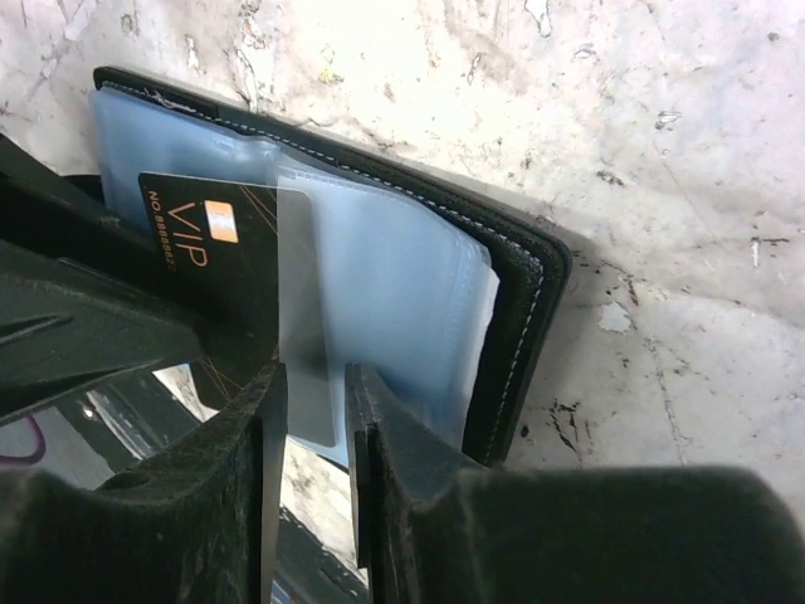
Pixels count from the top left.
[request] How far do I shift left or right to line up with the card holder near (530, 257)? In m, please.
[reply] 0.042 metres to the right.
[request] How far does the card holder near (530, 257) lie from the point of view of this shot? In m, please.
[reply] 0.103 metres.
